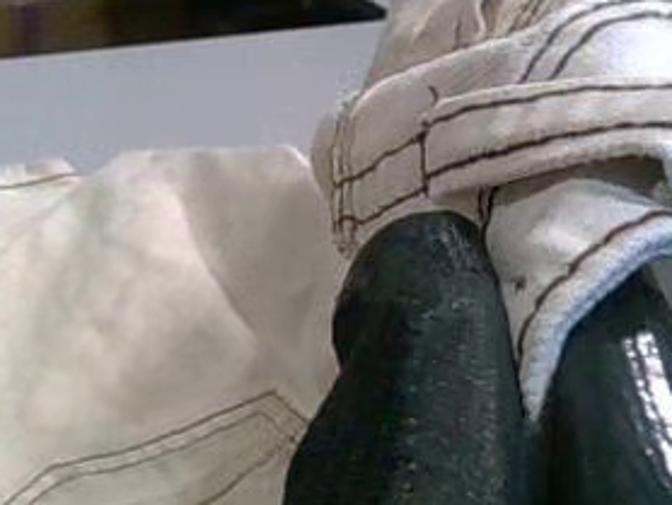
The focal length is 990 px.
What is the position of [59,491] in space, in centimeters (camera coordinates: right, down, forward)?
(-8.4, 7.3, 31.5)

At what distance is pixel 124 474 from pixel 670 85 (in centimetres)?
26.9

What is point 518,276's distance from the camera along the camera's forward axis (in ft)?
0.24

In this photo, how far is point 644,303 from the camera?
6.8 cm

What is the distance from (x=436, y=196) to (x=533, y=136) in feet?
0.04

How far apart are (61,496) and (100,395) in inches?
1.82

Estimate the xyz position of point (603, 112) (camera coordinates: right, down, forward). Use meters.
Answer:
(0.023, -0.012, 0.083)

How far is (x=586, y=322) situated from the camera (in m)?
0.07

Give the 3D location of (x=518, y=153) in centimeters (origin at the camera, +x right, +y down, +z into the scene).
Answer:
(1.7, -0.9, 8.7)

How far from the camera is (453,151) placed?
96 millimetres

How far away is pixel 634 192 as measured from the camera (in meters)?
0.08

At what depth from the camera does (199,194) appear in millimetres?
422

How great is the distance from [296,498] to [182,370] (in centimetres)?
29.5

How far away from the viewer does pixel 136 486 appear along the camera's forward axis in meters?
0.31

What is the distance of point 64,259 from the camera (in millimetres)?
417

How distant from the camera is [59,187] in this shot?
1.527ft
